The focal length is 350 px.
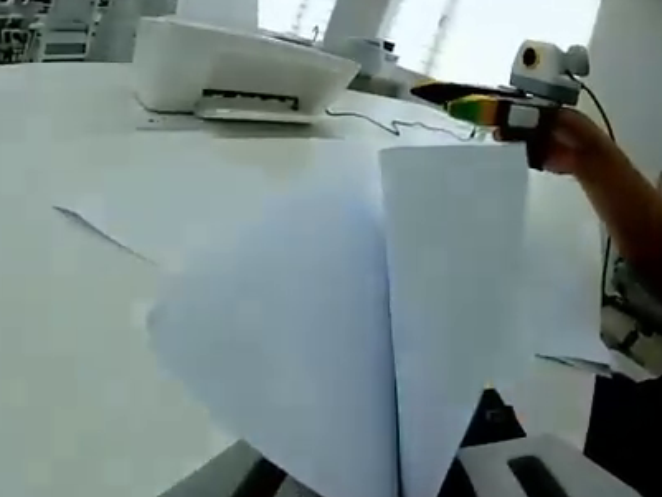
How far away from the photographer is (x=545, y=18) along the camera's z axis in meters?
1.715

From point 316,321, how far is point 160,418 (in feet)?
0.393

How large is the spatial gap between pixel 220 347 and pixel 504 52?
268.0cm

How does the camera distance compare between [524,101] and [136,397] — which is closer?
[136,397]

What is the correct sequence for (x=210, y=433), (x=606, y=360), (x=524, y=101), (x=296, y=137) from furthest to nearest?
(x=296, y=137)
(x=524, y=101)
(x=606, y=360)
(x=210, y=433)

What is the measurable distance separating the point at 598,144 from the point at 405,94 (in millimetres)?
2614

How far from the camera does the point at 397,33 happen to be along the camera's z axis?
99.57 inches

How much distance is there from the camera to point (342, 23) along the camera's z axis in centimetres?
281.4

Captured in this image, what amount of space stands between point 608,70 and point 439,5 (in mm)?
1451

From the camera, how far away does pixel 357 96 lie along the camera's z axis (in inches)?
51.72

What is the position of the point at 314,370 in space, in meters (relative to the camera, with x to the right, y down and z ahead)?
(-0.011, 0.070, 0.190)

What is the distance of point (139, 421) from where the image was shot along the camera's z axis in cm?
13.0

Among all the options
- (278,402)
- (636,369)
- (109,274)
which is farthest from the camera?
(636,369)

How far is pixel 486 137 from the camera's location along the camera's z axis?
1.392 metres

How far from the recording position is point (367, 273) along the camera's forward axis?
0.287m

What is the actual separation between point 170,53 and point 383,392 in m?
0.489

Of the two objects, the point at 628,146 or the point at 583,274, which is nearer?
the point at 583,274

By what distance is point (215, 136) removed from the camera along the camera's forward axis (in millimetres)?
468

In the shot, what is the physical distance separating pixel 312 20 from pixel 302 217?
355.6 centimetres

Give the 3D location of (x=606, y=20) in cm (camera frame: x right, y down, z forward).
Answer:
(183.5, -150.8, 140.9)

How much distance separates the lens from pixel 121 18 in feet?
3.126

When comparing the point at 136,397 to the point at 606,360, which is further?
the point at 606,360

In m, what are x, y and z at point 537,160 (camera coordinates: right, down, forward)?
(0.240, -0.098, 0.346)
